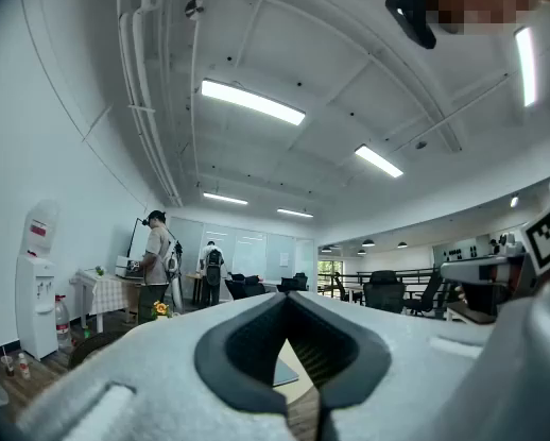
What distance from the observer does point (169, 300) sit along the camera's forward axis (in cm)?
360.4

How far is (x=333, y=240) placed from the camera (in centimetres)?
541.3

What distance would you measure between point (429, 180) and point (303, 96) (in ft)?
11.35

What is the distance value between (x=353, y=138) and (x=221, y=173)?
3.53 meters

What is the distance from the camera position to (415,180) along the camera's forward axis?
312.6 cm

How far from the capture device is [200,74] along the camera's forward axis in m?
1.79

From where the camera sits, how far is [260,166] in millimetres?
4190

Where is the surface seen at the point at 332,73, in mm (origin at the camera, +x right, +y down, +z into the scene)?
(781, -2063, 1667)

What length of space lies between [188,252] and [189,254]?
0.07 meters

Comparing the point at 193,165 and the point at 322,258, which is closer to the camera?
the point at 193,165

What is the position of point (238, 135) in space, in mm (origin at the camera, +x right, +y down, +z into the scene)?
(-803, -1812, 3154)

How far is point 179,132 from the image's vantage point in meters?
3.01

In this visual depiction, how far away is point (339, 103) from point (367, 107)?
514mm

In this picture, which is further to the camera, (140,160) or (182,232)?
(182,232)

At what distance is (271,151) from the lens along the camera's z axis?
3.39 meters

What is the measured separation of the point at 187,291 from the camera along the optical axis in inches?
169.08

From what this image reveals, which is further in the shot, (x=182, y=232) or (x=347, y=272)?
(x=347, y=272)

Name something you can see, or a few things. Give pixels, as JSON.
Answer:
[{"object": "water dispenser", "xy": [38, 267]}]
